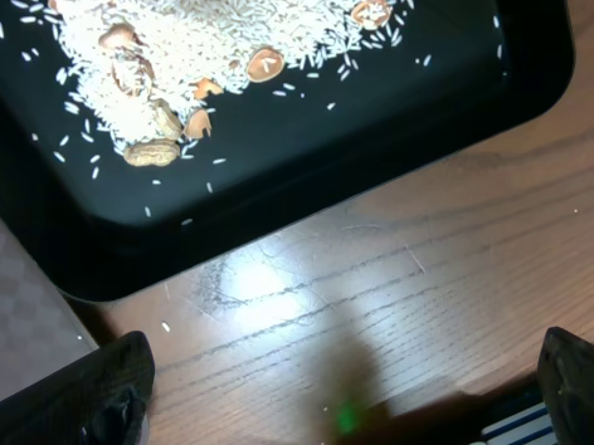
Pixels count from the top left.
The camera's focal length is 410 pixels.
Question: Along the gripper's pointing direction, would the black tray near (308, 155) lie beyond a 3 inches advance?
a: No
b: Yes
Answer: b

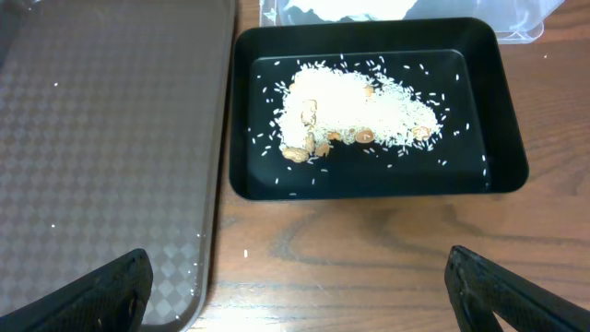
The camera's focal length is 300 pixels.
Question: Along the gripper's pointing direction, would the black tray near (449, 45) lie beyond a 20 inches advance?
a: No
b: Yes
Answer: a

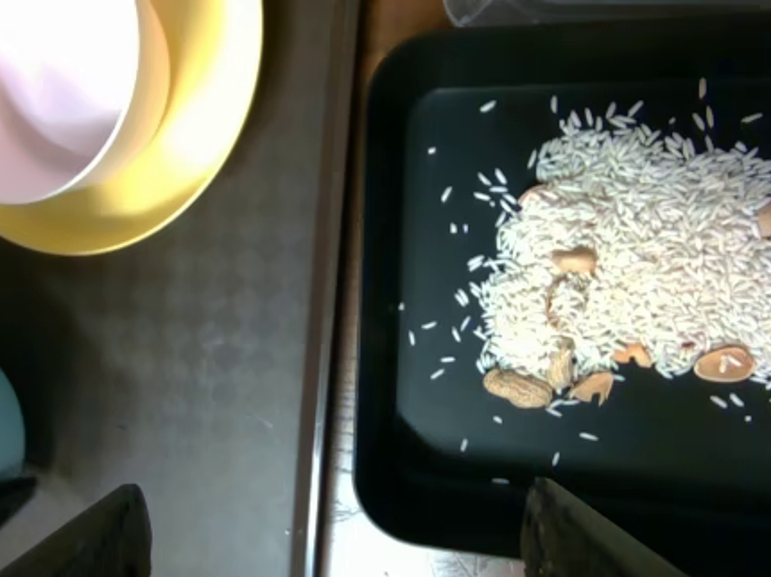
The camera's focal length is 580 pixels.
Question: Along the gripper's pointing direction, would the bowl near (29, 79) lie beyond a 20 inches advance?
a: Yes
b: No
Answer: b

